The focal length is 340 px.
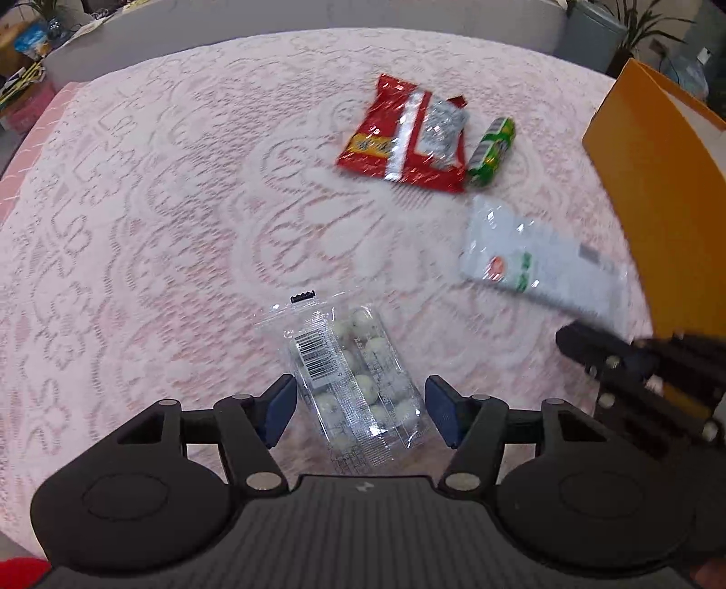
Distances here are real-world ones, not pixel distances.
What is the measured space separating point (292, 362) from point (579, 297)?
19.3 cm

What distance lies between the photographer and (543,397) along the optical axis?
179mm

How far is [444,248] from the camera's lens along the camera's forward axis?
8.36 inches

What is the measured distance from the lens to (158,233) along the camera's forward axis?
0.697 feet

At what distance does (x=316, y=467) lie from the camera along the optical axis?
6.40 inches

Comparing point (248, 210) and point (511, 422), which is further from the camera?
point (248, 210)

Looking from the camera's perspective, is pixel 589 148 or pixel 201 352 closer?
pixel 201 352

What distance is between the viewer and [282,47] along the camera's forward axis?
1.025 ft

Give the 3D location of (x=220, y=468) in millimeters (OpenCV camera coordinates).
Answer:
(-76, 87, 153)

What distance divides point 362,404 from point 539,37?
5.505 feet

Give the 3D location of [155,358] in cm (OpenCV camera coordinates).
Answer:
(-12.9, 3.3, 17.9)

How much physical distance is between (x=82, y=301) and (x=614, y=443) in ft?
1.000

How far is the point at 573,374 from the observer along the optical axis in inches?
7.23

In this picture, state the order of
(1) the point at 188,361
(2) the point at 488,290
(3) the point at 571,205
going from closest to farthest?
(1) the point at 188,361 → (2) the point at 488,290 → (3) the point at 571,205

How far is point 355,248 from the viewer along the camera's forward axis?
21.1 centimetres

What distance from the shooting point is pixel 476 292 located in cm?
20.2

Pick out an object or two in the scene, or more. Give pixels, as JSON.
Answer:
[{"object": "lace tablecloth", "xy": [136, 236]}]

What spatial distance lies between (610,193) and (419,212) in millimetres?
190
